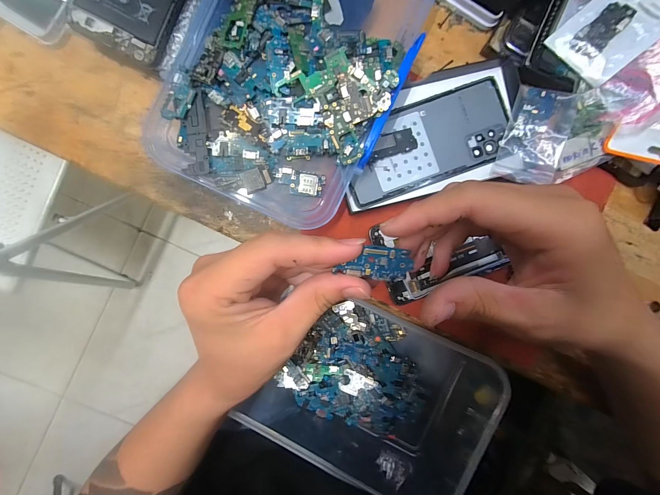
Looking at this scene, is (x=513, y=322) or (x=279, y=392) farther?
(x=279, y=392)

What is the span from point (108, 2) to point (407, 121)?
257 millimetres

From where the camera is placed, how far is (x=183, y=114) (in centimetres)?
22.9

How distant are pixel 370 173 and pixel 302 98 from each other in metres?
0.09

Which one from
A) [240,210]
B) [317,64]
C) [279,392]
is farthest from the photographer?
[279,392]

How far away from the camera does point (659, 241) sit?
0.29m

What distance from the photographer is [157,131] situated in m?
0.23

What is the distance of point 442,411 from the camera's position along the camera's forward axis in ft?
1.12

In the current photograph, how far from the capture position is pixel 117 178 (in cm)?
26.0

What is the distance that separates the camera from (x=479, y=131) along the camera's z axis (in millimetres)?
272

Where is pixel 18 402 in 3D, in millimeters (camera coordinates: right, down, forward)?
(-1042, 520, 982)

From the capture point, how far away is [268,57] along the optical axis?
9.19 inches

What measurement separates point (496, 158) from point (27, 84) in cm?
41.7

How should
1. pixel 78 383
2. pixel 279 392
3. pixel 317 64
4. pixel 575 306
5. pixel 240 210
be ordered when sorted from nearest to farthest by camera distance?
1. pixel 575 306
2. pixel 317 64
3. pixel 240 210
4. pixel 279 392
5. pixel 78 383

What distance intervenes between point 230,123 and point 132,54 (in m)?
0.09

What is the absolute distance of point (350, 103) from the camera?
23.4cm

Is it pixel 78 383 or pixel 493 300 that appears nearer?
pixel 493 300

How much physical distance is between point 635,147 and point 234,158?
33.5cm

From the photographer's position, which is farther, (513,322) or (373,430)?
(373,430)

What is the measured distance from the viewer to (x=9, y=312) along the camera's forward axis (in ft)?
3.00

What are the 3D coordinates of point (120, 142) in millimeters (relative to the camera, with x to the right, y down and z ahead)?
(-186, -93, 261)

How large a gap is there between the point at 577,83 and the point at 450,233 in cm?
18.5

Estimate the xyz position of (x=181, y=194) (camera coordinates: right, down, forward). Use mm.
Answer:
(-134, -48, 266)
